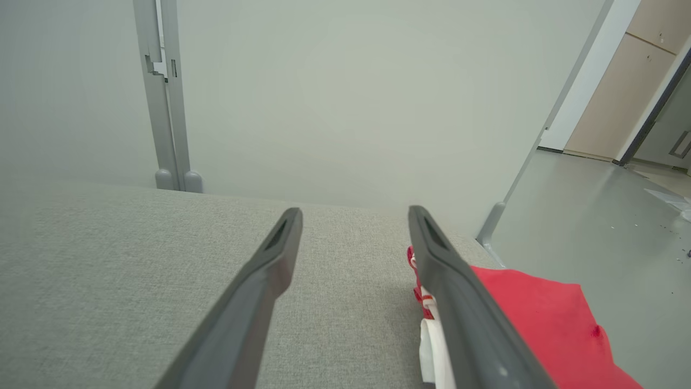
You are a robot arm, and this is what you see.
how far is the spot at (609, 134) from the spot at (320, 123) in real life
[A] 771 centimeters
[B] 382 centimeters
B
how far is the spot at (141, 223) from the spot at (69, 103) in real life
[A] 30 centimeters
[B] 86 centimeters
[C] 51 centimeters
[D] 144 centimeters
C
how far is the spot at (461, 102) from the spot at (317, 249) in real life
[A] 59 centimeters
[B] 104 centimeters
A
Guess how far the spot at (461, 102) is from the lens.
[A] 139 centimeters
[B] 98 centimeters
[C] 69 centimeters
C
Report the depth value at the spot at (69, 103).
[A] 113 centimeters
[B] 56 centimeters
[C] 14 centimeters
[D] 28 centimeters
B
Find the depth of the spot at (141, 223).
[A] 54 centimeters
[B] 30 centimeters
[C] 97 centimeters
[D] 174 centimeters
B
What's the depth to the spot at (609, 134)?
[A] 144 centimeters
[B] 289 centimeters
B
